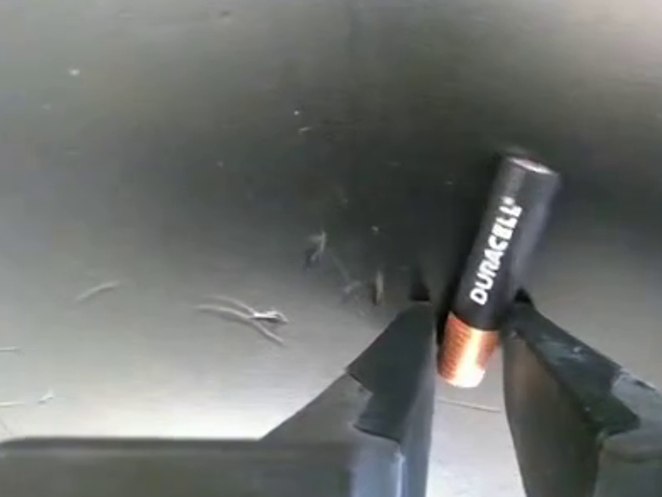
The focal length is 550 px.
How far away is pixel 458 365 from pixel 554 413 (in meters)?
0.033

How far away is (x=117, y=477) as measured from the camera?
0.039 m

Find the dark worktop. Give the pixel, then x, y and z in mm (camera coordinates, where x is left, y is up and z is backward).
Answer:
(117, 129), at (34, 19, -94)

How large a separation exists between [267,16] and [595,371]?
0.071 meters

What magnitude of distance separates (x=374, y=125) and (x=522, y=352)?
4.3 cm

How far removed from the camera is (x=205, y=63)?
89 mm

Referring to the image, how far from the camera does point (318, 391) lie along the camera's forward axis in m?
0.110

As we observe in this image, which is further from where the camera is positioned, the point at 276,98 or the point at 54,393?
the point at 54,393

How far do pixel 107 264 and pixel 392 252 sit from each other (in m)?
0.051

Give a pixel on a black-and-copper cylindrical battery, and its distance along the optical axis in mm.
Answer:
(492, 266), 92 mm

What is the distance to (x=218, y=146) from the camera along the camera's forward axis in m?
0.094

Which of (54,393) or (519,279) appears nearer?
(519,279)

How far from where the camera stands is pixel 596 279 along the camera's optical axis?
9.6 cm

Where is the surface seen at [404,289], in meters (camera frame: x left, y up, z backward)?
(-0.014, -0.008, -0.100)

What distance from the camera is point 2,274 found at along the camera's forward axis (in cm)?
10.6

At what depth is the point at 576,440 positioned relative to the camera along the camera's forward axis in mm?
61

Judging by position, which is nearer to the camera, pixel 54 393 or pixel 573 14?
pixel 573 14

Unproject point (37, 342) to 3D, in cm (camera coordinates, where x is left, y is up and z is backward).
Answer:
(5.4, -1.7, -11.1)

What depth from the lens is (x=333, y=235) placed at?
97 mm
